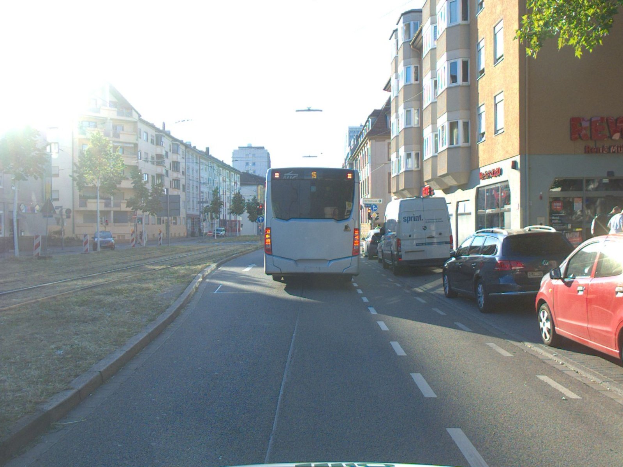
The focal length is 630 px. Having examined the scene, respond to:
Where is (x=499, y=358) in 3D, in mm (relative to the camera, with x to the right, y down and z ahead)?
(2324, 1477, 7779)

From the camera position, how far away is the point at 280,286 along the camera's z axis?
1744 centimetres

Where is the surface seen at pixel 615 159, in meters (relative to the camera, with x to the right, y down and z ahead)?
(11.38, -2.64, 23.49)

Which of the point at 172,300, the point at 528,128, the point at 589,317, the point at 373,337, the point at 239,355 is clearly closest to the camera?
the point at 589,317

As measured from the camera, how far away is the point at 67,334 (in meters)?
8.44

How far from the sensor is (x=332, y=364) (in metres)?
7.36

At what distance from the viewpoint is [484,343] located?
8.76 m

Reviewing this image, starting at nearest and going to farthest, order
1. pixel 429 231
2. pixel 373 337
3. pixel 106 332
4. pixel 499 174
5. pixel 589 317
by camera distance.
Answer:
pixel 589 317
pixel 106 332
pixel 373 337
pixel 429 231
pixel 499 174

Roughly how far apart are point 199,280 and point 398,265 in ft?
23.7

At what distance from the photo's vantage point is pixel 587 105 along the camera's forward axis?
23425 mm

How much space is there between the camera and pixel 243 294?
50.1ft

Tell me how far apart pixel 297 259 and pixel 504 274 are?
6.27 meters

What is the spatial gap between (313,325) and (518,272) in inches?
145

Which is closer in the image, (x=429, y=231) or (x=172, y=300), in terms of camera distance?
(x=172, y=300)

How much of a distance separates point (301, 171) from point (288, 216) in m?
1.16

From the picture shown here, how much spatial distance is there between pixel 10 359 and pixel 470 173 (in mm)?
26014

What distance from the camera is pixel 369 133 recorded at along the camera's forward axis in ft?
236

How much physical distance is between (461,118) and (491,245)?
18.4 meters

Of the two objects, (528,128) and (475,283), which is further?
(528,128)

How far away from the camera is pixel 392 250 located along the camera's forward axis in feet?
74.3

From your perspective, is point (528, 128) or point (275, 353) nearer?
point (275, 353)

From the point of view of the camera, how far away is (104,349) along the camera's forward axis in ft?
24.6

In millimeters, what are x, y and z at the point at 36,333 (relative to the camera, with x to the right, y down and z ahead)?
(-3697, 1280, 8451)
